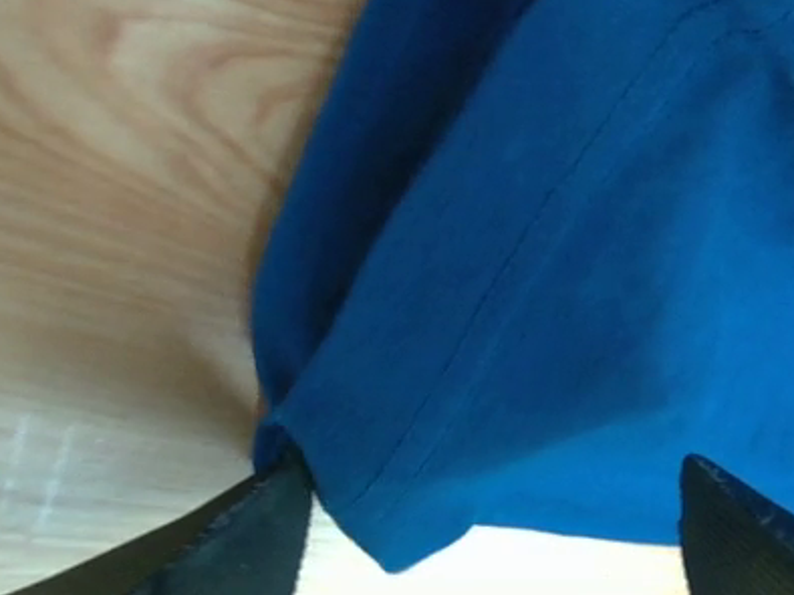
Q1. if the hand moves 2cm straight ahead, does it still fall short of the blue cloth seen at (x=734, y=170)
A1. Yes

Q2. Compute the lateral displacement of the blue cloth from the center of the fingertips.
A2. Right by 4.3cm

